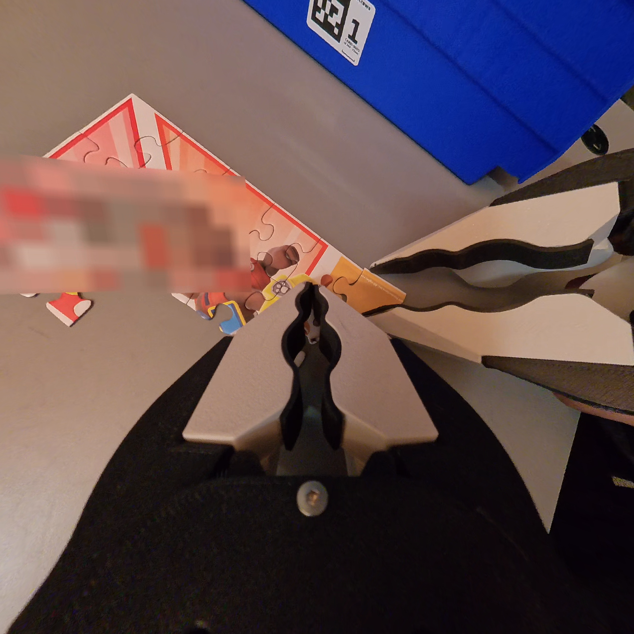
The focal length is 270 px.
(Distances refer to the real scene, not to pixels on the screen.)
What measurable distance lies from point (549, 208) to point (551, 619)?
0.417ft

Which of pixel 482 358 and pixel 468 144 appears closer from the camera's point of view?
pixel 482 358

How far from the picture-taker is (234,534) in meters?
0.04

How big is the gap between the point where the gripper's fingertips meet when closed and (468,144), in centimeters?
13.9

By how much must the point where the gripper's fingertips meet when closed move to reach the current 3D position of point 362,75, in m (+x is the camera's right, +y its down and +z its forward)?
(0.030, -0.144, 0.022)

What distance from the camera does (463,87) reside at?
14.8 centimetres

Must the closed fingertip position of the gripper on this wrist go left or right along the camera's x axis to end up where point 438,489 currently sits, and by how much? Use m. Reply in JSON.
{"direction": "right", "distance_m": 0.025}

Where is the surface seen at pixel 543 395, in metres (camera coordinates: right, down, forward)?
(0.152, 0.053, 0.179)

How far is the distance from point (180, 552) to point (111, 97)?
0.21m

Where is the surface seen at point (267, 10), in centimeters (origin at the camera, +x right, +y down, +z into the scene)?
(-3.2, -20.1, 17.4)

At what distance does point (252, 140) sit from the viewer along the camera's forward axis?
163 millimetres

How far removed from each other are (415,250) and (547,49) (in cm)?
10.1

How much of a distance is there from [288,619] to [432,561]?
23mm

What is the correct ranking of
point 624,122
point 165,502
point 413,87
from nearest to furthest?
point 165,502 < point 413,87 < point 624,122

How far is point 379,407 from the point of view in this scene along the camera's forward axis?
7.2cm

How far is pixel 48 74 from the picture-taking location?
14.1 centimetres

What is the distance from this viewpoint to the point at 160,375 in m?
0.13

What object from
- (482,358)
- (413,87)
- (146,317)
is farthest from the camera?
(413,87)

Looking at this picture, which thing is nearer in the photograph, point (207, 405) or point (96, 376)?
point (207, 405)

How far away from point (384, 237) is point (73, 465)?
19.7 cm

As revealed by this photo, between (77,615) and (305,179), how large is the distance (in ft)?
0.60

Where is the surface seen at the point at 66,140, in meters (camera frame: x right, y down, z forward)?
(-0.129, -0.091, 0.137)

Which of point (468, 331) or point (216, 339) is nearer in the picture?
point (468, 331)

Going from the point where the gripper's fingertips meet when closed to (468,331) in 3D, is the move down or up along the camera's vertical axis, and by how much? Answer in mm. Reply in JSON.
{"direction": "down", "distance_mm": 20}

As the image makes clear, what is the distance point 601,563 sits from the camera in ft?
0.50

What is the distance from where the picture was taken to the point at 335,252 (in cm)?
16.3

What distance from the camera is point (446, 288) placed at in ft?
0.58
